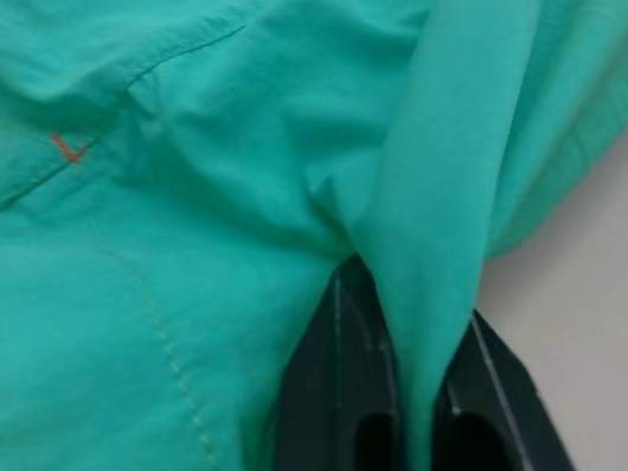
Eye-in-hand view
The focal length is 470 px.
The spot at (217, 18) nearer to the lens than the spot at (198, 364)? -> No
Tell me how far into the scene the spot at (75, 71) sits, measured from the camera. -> 9.7 cm
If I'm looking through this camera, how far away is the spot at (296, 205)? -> 9.1 cm
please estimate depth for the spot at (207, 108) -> 9.1 cm
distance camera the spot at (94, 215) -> 9.4 cm
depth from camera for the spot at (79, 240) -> 9.2 cm
